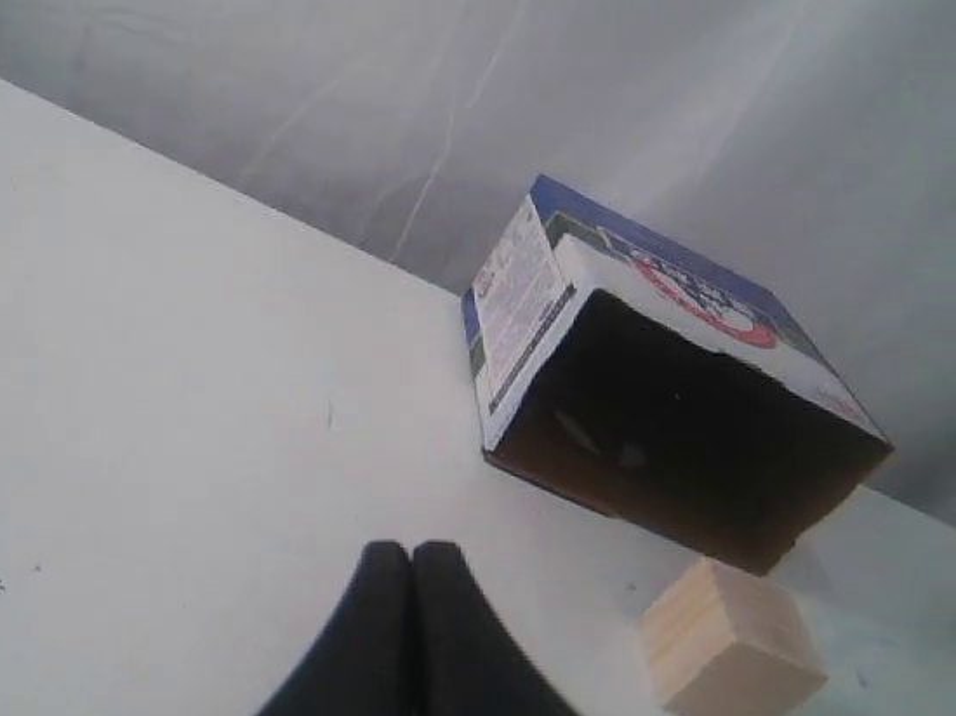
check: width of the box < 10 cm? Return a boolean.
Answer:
false
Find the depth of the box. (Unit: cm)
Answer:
From the lens, the box is about 56.5 cm away.
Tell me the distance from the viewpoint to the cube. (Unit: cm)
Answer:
The cube appears at a camera distance of 42.2 cm.
